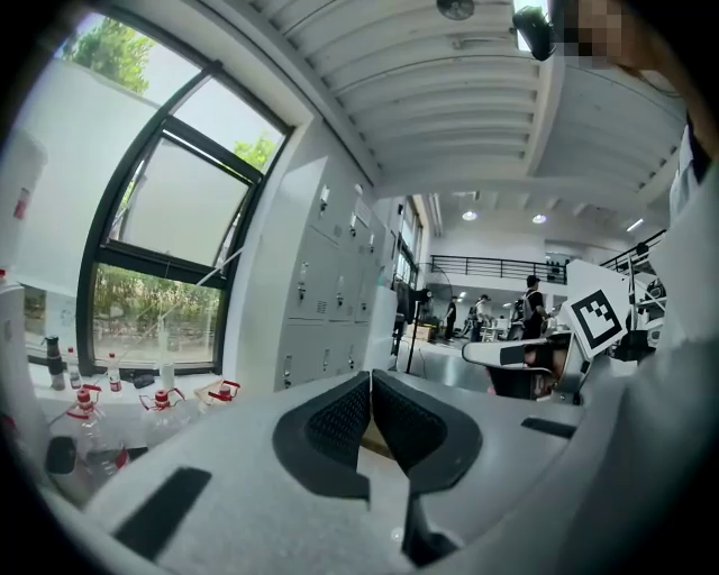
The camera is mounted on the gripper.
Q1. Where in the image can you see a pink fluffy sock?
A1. no pink fluffy sock in view

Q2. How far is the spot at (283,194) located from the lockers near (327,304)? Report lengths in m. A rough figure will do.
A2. 0.7 m

